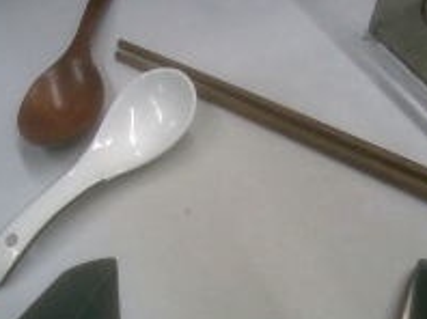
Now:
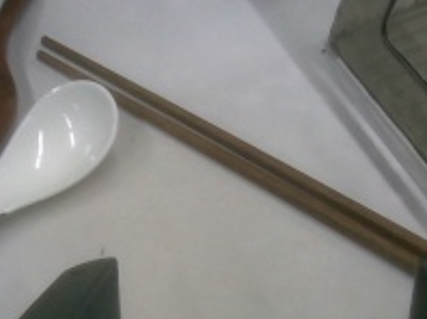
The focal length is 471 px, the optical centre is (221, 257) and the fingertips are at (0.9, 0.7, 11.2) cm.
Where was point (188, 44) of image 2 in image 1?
[244, 38]
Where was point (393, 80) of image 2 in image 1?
out of view
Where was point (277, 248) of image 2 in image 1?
[341, 203]
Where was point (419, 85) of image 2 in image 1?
out of view
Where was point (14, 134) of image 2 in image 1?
[104, 118]
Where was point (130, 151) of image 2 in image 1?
[203, 129]
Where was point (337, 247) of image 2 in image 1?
[395, 199]
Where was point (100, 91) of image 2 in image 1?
[180, 75]
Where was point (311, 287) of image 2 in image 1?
[376, 234]
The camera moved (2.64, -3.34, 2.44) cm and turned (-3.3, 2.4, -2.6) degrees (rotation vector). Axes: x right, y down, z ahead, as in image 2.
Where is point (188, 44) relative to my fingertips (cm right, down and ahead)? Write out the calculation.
Match in image 1: (244, 38)
Lens distortion: small
Without the rotation = (244, 38) rotated by (3.3, -2.4, 2.6) degrees = (235, 5)
Disparity in x = 235 − 188 = 47 px
Pixels from centre = 235 − 221 = 14 px
Depth = (focal length × move right − pixels from centre × move ahead) / disparity = (471 × 2.64 − 14 × 2.44) / 47 = (1243.44 − 34.16) / 47 = 1209.28 / 47 = 25.7 cm
Right of the camera = (x − centre x) × depth / focal length = (188 − 221) × 25.7 / 471 = -1.8 cm
Down from the camera = (y − centre y) × depth / focal length = (44 − 257) × 25.7 / 471 = -11.6 cm
From the fingertips = (right, down, depth) − fingertips = (-1.8, -11.6, 25.7) − (0.9, 0.7, 11.2) = (-2.7, -12.3, 14.5) cm
Is that point where the fingertips would close? no
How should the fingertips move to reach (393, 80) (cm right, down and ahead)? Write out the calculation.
Match in image 1: out of view, so can't triangulate
Estimated depth ≈ 22.1 cm
Right of the camera = (x − centre x) × depth / focal length = (393 − 221) × 22.1 / 471 = 8.1 cm
Down from the camera = (y − centre y) × depth / focal length = (80 − 257) × 22.1 / 471 = -8.3 cm
From the fingertips = (right, down, depth) − fingertips = (8.1, -8.3, 22.1) − (0.9, 0.7, 11.2) = (7.2, -9.0, 10.9) cm
Is that point where the fingertips would close? no
